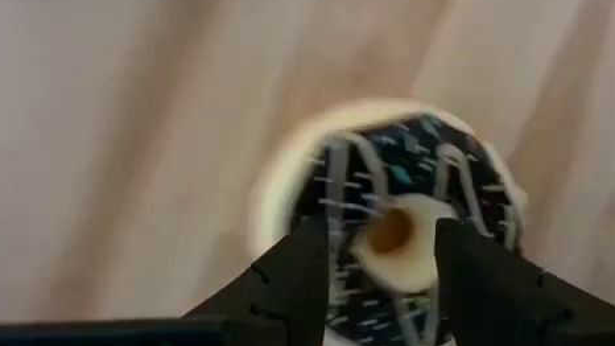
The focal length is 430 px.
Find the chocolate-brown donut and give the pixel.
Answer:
[378,235]

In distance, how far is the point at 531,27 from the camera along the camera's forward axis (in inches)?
6.28

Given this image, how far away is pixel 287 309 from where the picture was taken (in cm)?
6.2

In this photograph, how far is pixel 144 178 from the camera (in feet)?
0.507

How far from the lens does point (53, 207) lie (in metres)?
0.153

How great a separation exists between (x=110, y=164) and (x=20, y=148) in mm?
27

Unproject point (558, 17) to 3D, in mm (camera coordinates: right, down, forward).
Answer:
(101, -62, 160)

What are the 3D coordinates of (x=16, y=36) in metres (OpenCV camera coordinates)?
(-0.091, -0.043, 0.141)

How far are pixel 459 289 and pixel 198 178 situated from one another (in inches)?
3.98

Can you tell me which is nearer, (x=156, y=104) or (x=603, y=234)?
(x=156, y=104)

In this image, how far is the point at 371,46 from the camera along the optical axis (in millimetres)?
154

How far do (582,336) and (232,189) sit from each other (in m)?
0.125

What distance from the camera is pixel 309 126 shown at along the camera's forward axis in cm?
15.7

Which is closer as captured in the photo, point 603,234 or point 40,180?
point 40,180

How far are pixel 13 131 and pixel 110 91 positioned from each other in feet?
0.106

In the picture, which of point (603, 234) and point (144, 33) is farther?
point (603, 234)

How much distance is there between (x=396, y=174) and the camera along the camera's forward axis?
12.6 centimetres

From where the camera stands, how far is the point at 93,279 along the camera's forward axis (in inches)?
6.27
